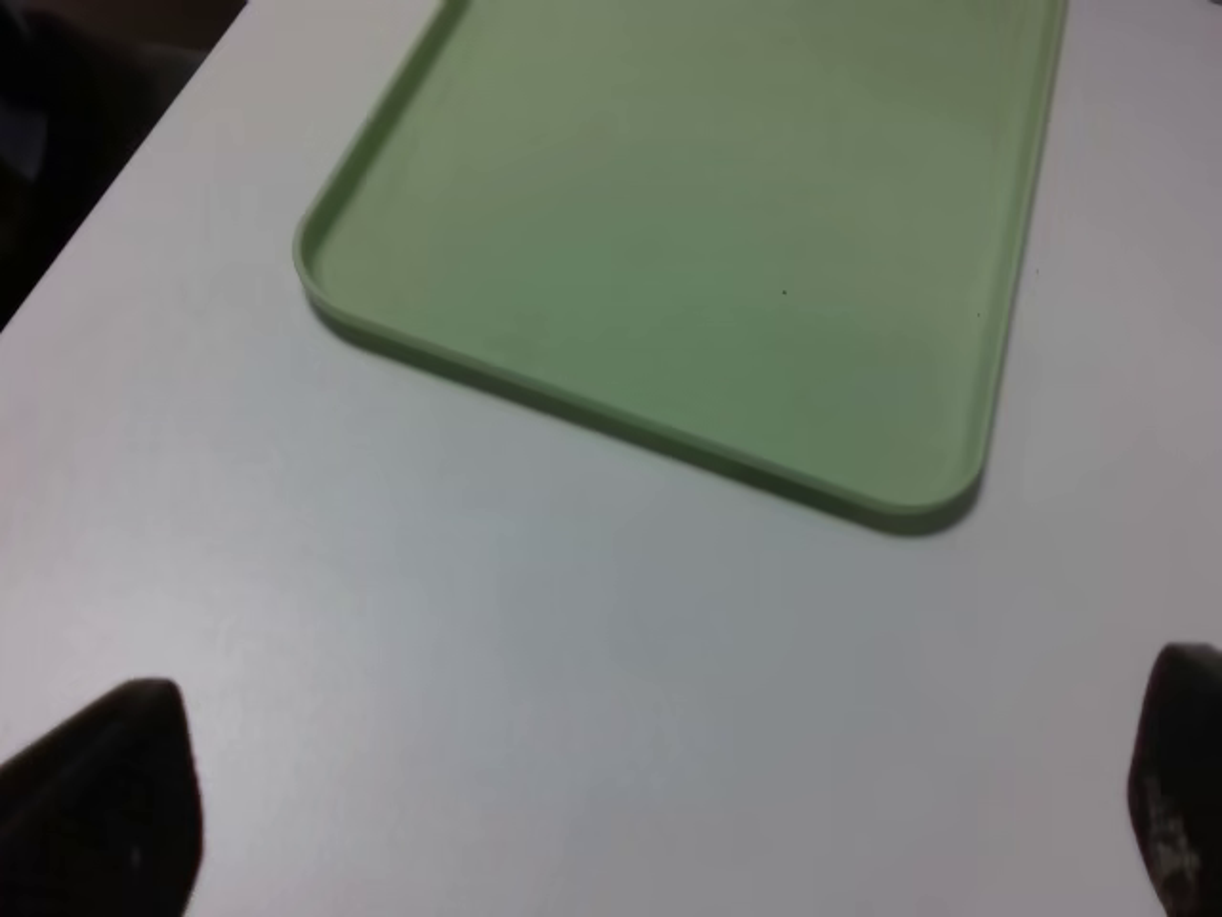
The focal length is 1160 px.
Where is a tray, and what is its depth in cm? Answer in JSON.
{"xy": [726, 230], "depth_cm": 45.9}
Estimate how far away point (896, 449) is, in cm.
41.5
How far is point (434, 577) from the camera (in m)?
0.373
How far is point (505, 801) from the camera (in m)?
0.341
